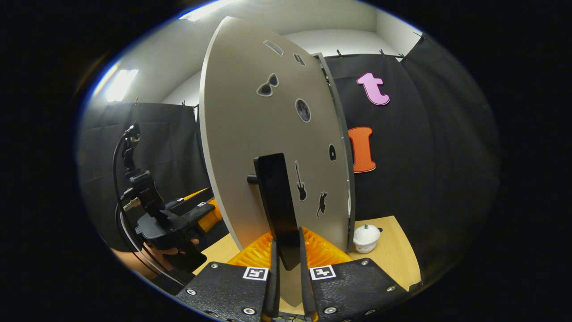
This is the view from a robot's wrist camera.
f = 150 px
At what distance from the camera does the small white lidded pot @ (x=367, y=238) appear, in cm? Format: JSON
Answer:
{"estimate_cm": 36.6}
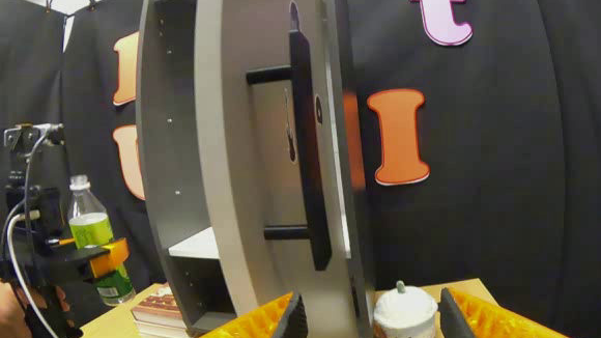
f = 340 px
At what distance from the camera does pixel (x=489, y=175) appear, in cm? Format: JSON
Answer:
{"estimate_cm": 66.5}
